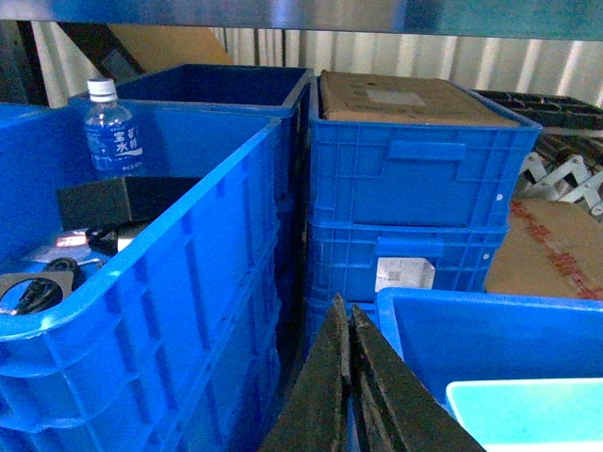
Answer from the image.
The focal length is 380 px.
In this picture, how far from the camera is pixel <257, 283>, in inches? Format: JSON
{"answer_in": 20.6}

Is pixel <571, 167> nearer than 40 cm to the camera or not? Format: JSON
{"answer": false}

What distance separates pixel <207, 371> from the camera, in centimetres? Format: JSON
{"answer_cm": 36.5}

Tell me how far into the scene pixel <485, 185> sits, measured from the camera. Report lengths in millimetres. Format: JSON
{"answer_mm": 560}

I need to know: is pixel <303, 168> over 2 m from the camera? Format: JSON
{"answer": false}

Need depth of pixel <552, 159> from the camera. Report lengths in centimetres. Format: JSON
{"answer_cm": 104.0}

